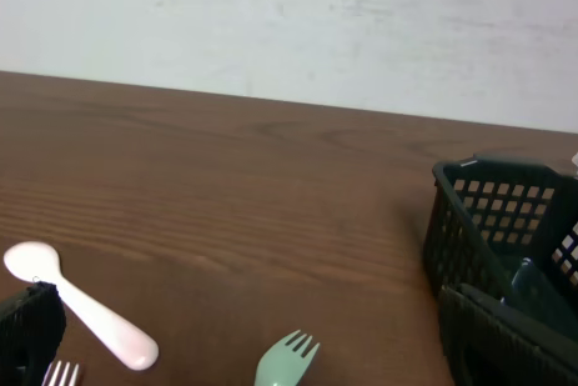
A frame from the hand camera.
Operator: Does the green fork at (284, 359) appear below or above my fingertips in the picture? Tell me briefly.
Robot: In the picture, the green fork at (284, 359) is below the fingertips.
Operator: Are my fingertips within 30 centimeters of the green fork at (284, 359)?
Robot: yes
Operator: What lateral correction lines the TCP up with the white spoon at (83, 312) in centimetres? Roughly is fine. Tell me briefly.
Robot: 11 centimeters to the left or so.
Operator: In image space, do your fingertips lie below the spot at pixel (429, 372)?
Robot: No.
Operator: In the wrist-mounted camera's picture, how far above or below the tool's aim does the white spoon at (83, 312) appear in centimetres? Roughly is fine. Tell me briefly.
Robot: 14 centimeters down in the wrist view.
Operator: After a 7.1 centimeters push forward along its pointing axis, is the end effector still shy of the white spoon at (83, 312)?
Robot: yes
